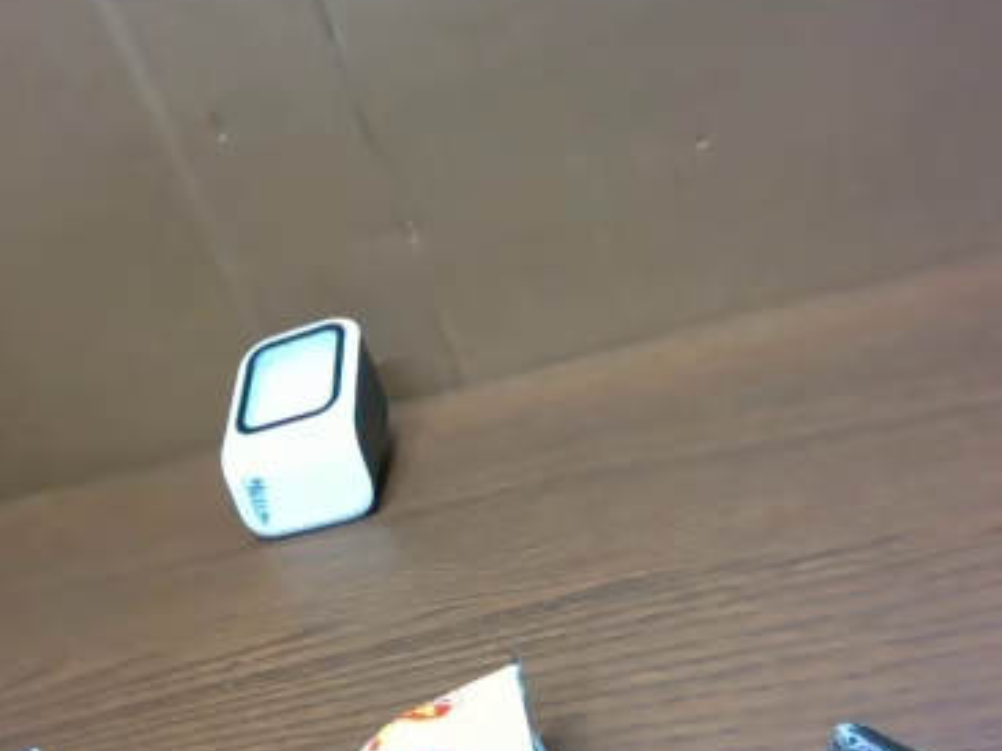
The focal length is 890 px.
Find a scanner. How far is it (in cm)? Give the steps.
Pixel: (304, 427)
Edges: (222, 451), (386, 407)
Size in the image = √((386 - 222)² + (451 - 407)²) = 170 px
Real size ≈ 10.8 cm
Distance = focal length × real size / size in the image = 890 × 10.8 / 170 = 56.5 cm
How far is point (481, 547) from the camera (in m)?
0.462
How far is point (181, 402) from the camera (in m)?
0.737
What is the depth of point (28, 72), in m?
0.623
